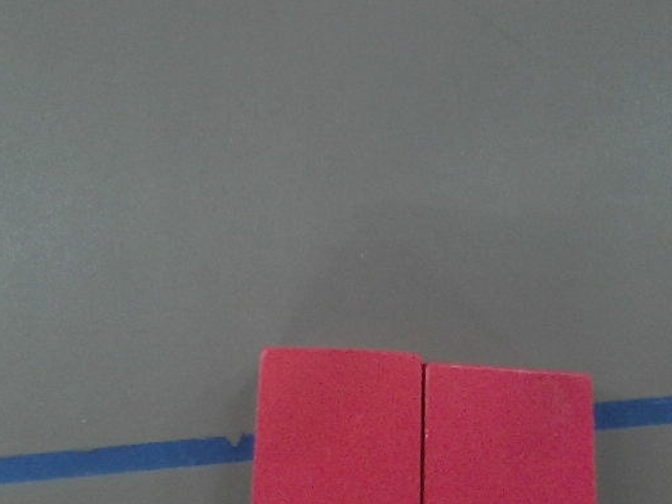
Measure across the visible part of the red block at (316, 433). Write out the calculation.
Real span ~ 5.1 cm
Edges: (257, 431), (421, 438)
Apparent span = sqrt((421 - 257)**2 + (438 - 431)**2) = 164 px
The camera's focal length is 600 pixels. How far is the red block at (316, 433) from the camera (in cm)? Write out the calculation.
Depth = focal length * real span / apparent span = 600 * 5.1 / 164 = 18.7 cm
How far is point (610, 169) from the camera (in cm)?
24.4
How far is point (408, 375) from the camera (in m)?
0.19
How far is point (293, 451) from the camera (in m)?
0.19
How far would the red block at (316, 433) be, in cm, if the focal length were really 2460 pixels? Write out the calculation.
Depth = focal length * real span / apparent span = 2460 * 5.1 / 164 = 76.5 cm
